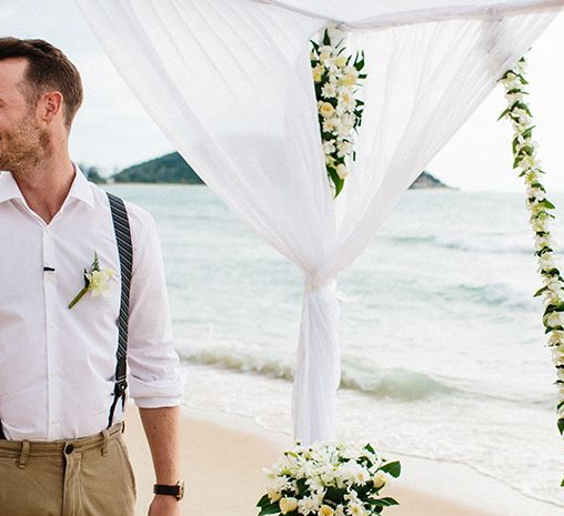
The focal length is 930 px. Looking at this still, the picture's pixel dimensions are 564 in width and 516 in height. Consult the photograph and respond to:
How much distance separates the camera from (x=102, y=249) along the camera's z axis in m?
2.08

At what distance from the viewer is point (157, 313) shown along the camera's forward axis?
2175 mm

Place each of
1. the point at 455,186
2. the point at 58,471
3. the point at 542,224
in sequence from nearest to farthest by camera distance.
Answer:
the point at 58,471 < the point at 542,224 < the point at 455,186

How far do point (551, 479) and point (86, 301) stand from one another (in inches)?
256

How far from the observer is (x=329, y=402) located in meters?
3.21

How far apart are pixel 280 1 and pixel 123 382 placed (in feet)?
4.99

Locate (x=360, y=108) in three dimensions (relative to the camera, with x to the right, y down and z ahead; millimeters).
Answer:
(277, -531, 3289)

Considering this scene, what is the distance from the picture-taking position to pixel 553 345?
126 inches

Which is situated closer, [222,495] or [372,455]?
[372,455]

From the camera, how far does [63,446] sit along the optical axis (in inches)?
76.4

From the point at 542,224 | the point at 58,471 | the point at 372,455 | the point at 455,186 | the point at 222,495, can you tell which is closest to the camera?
the point at 58,471

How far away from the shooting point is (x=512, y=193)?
84.0 feet

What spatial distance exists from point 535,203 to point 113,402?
175 centimetres

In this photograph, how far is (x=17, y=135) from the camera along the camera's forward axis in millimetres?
1966

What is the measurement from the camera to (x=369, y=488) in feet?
8.34

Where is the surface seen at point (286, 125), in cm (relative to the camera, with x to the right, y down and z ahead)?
(2, -45, 314)

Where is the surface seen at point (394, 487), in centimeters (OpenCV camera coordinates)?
(78, 159, 643)

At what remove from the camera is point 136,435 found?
769 cm

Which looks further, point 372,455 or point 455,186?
point 455,186

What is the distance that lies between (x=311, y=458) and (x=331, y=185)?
3.46ft

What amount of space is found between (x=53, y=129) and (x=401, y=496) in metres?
4.88

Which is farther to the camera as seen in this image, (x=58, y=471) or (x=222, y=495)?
(x=222, y=495)

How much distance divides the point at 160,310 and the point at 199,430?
19.7 feet
